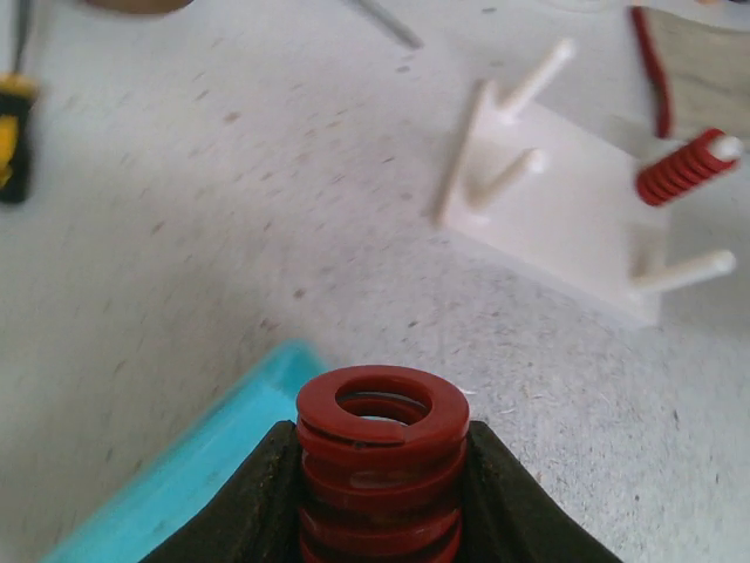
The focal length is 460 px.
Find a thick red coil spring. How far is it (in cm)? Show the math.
Location: (670, 178)
Endpoints: (675, 153), (694, 188)
Apparent span = √((694 − 675)² + (188 − 153)²) = 40 px
Actual span ≈ 2.6 cm
Depth = focal length × actual span ÷ apparent span = 460 × 2.6 ÷ 40 = 29.9 cm
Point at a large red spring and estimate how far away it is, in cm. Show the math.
Location: (381, 428)
Endpoints: (302, 464), (463, 464)
Apparent span = 463 − 302 = 161 px
Actual span ≈ 2.9 cm
Depth = focal length × actual span ÷ apparent span = 460 × 2.9 ÷ 161 = 8.3 cm
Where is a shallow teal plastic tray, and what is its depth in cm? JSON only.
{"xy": [189, 474], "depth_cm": 20.2}
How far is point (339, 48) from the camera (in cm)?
30.0
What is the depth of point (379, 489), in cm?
7.7
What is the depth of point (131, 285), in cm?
21.8
